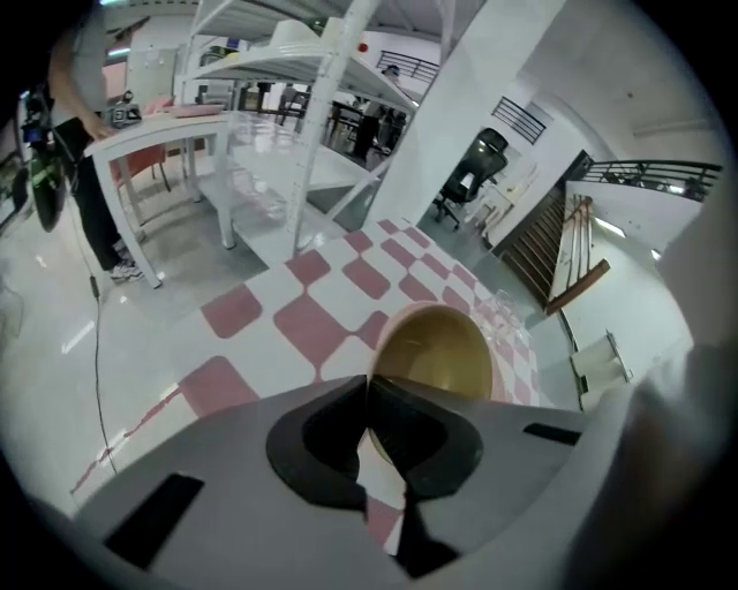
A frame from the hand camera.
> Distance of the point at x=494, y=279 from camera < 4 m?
yes
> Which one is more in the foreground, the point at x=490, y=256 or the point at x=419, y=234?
the point at x=419, y=234
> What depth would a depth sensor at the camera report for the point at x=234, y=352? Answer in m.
about 0.156 m
